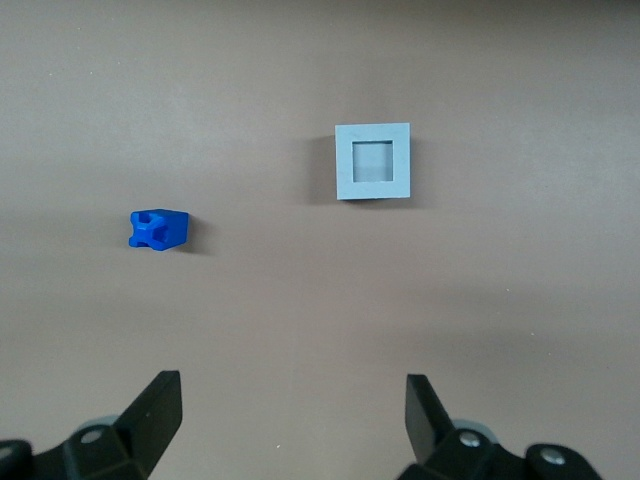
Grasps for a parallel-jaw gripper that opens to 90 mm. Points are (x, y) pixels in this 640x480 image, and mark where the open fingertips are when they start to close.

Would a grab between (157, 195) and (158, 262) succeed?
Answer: Yes

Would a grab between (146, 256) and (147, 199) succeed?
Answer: Yes

